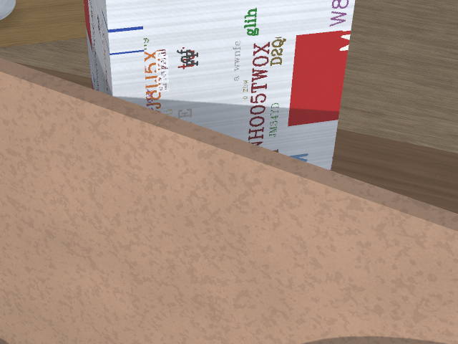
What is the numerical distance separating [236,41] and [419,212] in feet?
0.239

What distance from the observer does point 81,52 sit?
2018 millimetres

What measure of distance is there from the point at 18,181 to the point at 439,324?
0.140 meters

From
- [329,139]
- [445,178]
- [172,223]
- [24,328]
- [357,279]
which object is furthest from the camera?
[445,178]

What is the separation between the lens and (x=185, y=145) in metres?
0.215

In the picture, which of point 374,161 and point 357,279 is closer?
point 357,279

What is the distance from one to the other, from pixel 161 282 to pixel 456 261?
0.100 metres

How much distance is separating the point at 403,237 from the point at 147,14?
0.292 feet

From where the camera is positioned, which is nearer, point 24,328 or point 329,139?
point 329,139

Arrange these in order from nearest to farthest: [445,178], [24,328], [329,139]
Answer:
[329,139] < [24,328] < [445,178]

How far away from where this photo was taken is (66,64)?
6.476ft

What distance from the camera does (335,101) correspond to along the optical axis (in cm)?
25.0

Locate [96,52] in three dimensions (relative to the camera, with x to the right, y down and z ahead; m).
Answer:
(-0.043, -0.039, 0.262)

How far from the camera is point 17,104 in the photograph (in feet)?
0.789

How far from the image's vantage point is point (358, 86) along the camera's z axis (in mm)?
1935

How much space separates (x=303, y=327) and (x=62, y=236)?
0.289ft

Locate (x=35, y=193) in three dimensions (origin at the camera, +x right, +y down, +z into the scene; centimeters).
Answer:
(-6.3, 0.7, 26.1)

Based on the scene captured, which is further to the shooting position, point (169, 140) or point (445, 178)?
point (445, 178)

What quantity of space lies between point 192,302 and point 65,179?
56 millimetres

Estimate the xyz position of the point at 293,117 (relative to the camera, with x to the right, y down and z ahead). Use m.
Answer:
(0.020, -0.017, 0.249)

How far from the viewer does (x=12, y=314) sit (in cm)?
31.5

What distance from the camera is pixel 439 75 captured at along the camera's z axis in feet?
6.508

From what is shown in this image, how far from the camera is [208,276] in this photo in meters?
0.242
